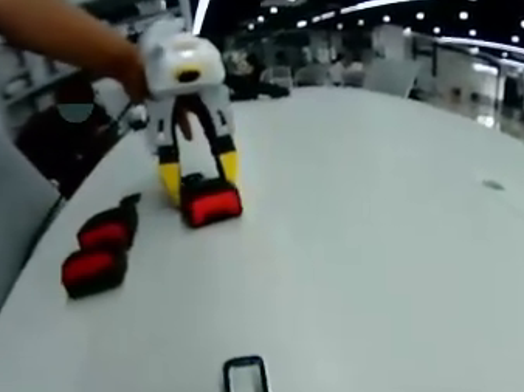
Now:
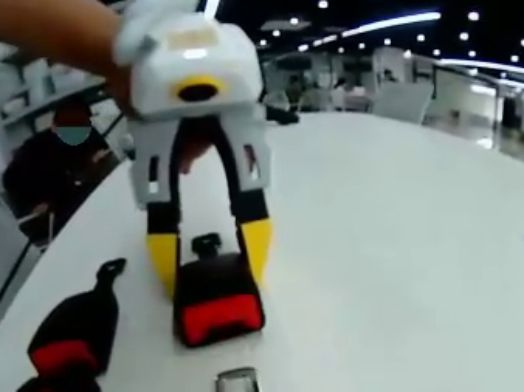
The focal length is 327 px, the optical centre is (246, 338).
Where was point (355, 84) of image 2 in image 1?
[354, 60]
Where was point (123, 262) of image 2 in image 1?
[139, 195]
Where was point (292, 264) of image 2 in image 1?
[262, 189]
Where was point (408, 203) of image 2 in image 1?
[365, 153]
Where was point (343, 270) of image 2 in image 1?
[298, 190]
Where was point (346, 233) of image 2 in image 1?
[307, 171]
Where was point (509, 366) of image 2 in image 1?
[415, 240]
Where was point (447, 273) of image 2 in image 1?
[380, 192]
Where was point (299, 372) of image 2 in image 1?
[259, 238]
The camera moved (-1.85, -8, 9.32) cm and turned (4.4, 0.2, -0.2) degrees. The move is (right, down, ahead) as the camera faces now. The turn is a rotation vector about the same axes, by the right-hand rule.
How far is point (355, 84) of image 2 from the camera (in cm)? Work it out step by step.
Match in image 1: (354, 60)
Lens distortion: too large to triangulate
Depth ≈ 406.8 cm
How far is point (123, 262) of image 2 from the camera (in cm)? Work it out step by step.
Match in image 1: (139, 195)
Lens distortion: too large to triangulate
Depth ≈ 28.4 cm
